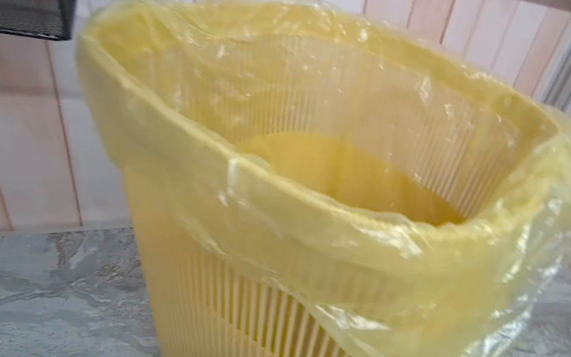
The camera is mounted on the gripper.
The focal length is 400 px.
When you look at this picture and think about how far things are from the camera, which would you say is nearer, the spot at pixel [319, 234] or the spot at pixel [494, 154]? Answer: That would be the spot at pixel [319, 234].
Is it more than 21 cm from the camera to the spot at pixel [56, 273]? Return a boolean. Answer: true
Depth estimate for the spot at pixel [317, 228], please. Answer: Depth: 13.4 cm.
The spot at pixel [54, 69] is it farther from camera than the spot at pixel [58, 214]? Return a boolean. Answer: false
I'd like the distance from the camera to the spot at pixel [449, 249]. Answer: Roughly 12.7 cm.
